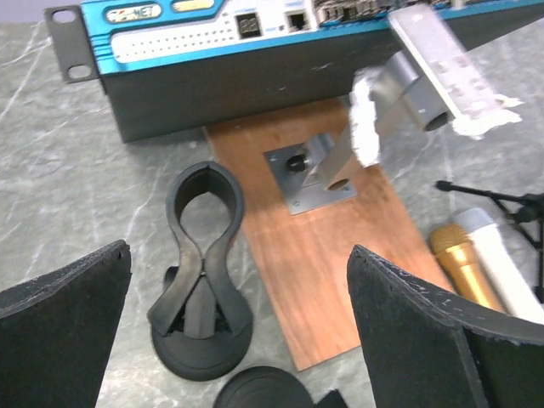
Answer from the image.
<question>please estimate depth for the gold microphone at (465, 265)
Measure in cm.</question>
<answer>Somewhere near 45.4 cm.</answer>
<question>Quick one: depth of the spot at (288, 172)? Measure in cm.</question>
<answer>Roughly 49.6 cm from the viewpoint.</answer>
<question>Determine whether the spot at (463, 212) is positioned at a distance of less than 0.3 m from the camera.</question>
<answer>No.</answer>
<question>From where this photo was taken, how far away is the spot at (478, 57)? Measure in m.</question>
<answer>Maybe 0.719 m.</answer>
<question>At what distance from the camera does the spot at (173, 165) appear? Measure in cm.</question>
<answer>Close to 48.9 cm.</answer>
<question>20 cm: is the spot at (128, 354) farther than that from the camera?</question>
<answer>Yes.</answer>
